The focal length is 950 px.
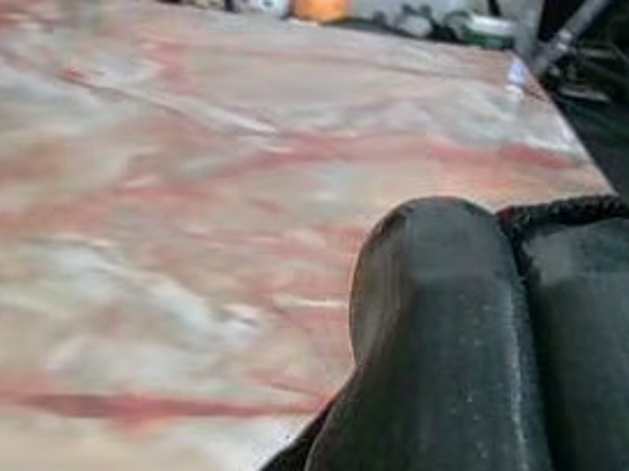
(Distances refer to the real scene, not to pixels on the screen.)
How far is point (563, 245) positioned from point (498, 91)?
0.82m

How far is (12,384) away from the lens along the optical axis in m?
0.40

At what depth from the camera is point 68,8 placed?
0.95 m

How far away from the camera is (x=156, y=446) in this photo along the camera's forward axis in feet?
1.23

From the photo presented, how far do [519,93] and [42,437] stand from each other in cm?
63.3

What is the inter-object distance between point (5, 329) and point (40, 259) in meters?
0.06

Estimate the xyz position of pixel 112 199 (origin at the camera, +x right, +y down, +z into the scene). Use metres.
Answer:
(-0.115, -0.022, 0.565)

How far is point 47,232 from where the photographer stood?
0.52 metres

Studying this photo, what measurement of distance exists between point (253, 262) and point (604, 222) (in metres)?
0.42

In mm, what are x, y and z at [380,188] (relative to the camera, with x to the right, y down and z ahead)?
(45, -32, 622)

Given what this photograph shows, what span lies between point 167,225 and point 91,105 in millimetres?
203

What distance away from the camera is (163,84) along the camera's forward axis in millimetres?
771

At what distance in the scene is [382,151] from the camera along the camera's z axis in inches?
27.07

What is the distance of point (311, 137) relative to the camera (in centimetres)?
69.6

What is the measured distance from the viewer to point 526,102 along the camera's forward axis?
2.818 feet

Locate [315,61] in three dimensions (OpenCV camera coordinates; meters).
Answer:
(0.003, -0.168, 0.898)

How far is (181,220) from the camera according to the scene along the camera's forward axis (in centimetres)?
54.8

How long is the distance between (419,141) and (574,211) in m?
0.62
